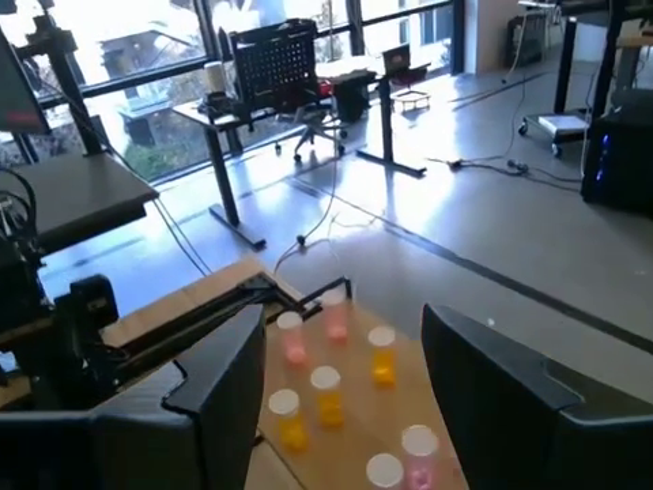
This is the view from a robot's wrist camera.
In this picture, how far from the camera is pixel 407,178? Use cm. It's roughly 312.9 cm from the lens.
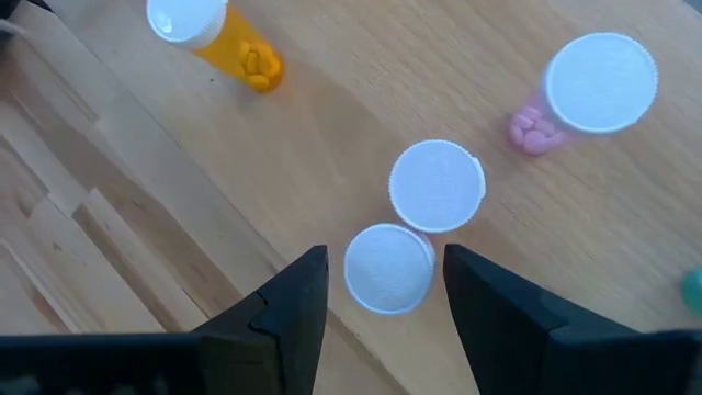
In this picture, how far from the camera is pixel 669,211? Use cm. It's roughly 14.1 cm from the lens.
